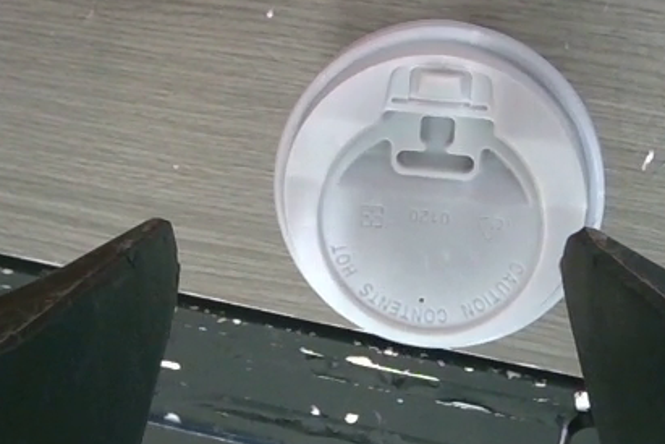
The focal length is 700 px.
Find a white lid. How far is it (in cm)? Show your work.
Location: (440, 182)
Opposite edges: (361, 327), (514, 40)
Span in the image = sqrt((514 - 361)^2 + (327 - 40)^2) = 325 px
Physical span: about 8.6 cm
Distance = focal length * physical span / span in the image = 700 * 8.6 / 325 = 18.5 cm
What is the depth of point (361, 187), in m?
0.182
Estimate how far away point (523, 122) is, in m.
0.170
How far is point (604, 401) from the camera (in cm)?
12.4
